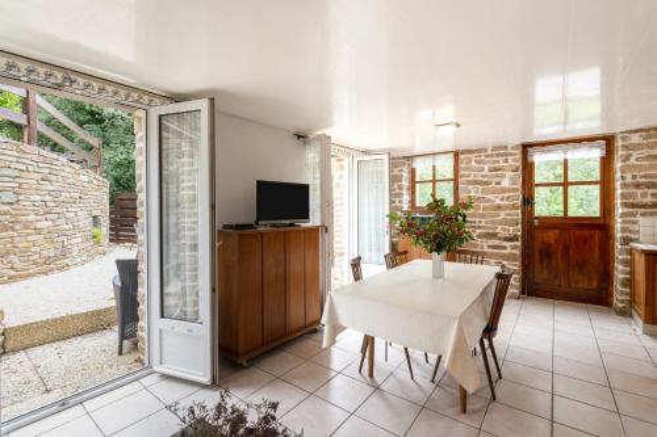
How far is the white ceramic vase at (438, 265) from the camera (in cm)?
279.5
